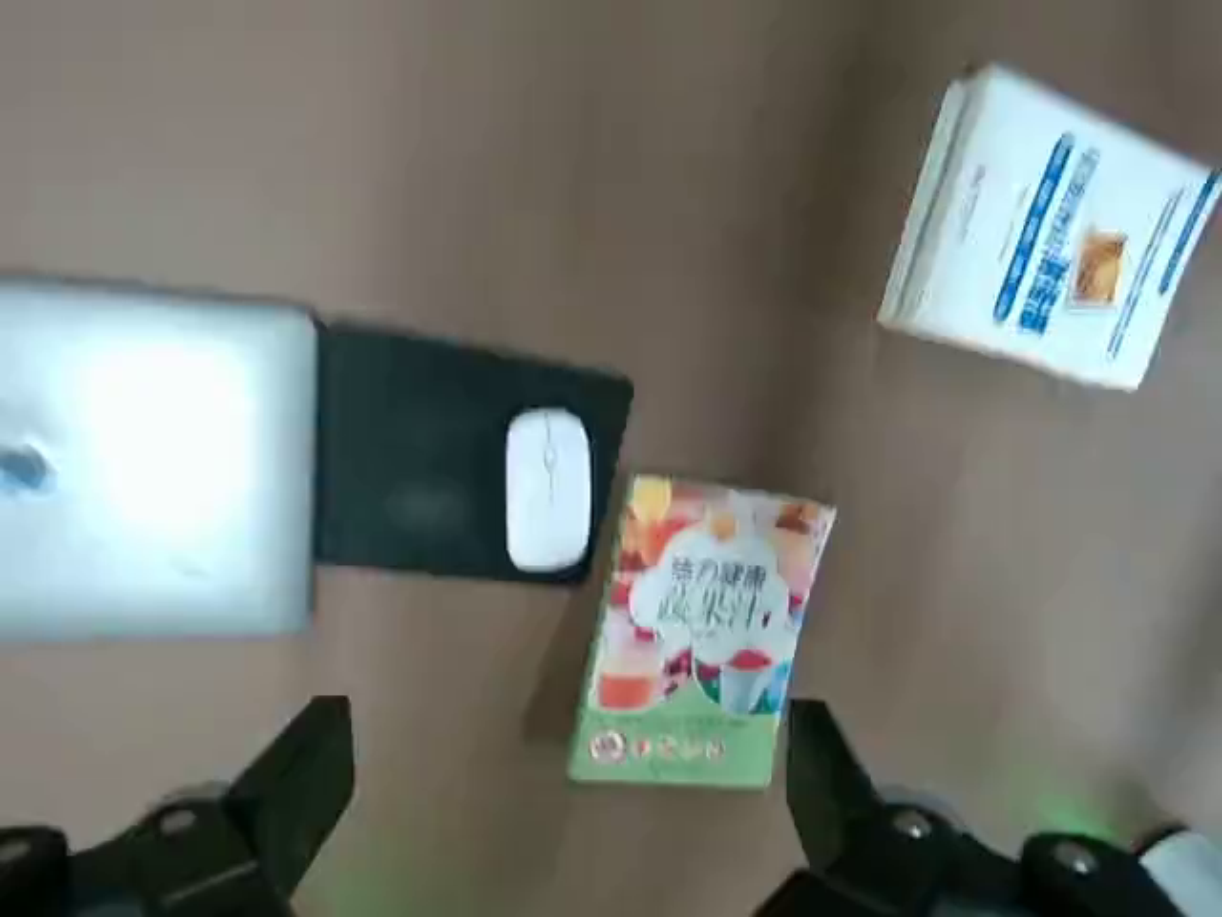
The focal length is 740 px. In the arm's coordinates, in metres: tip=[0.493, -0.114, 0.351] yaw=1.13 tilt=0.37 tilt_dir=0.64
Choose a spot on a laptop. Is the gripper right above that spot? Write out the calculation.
Laptop: pixel (153, 459)
Where the gripper would land: (435, 398)
Error right in the image ≈ -0.162 m
Error up in the image ≈ -0.023 m
Image right, in the arm's axes = (cos(yaw), sin(yaw)) = (cos(1.13), sin(1.13)) = (0.427, 0.904)
Image up, in the arm's axes = (-sin(yaw), cos(yaw)) = (-0.904, 0.427)
Move = error right * image right + error up * image up = -0.162 * (0.427, 0.904) + (-0.023) * (-0.904, 0.427) = (-0.048, -0.156) m
Target = tip + move = (0.493, -0.114) + (-0.048, -0.156) = (0.445, -0.270) m
Distance to move = sqrt((-0.048)^2 + (-0.156)^2) = 0.163 m
Lined up (within 0.02 m)? 0.163 >= 0.02, so no
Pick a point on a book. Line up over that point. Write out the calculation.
Book: pixel (703, 631)
Where the gripper would land: (435, 398)
Error right in the image ≈ 0.188 m
Error up in the image ≈ -0.193 m
Image right, in the arm's axes = (cos(yaw), sin(yaw)) = (cos(1.13), sin(1.13)) = (0.427, 0.904)
Image up, in the arm's axes = (-sin(yaw), cos(yaw)) = (-0.904, 0.427)
Move = error right * image right + error up * image up = 0.188 * (0.427, 0.904) + (-0.193) * (-0.904, 0.427) = (0.255, 0.088) m
Target = tip + move = (0.493, -0.114) + (0.255, 0.088) = (0.748, -0.026) m
Distance to move = sqrt(0.255^2 + 0.088^2) = 0.270 m
Lined up already (within 0.02 m)? 0.270 >= 0.02, so no
